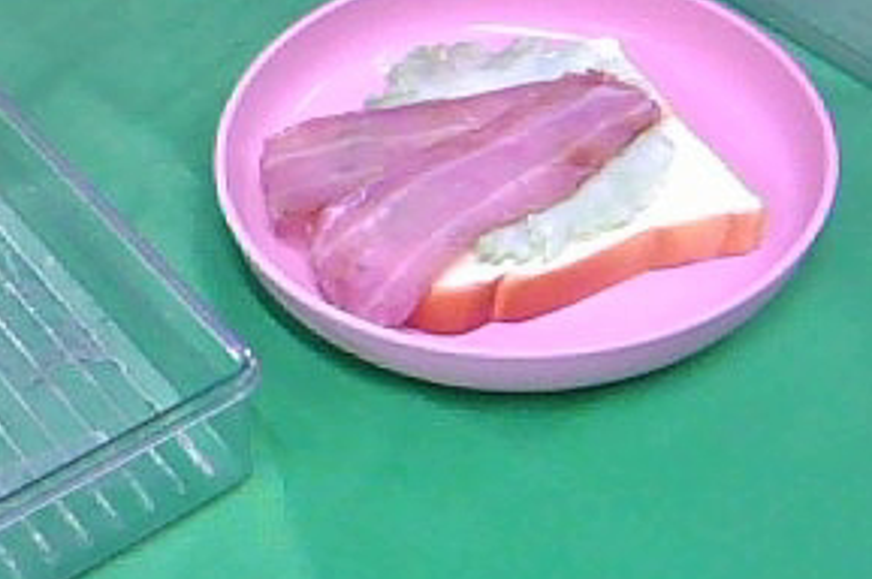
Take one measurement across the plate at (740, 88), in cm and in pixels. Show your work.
True size ≈ 20.8 cm
Edge pixels: (215, 174), (837, 174)
Size in pixels = 837 − 215 = 622 px
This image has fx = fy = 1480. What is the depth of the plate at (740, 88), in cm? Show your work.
Depth = focal length × true size ÷ size in pixels = 1480 × 20.8 ÷ 622 = 49.5 cm
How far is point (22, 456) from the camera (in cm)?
47.0
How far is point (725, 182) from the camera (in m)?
0.504
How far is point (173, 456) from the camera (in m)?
0.433
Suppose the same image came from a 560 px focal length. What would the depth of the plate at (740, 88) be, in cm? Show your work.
Depth = focal length × true size ÷ size in pixels = 560 × 20.8 ÷ 622 = 18.7 cm
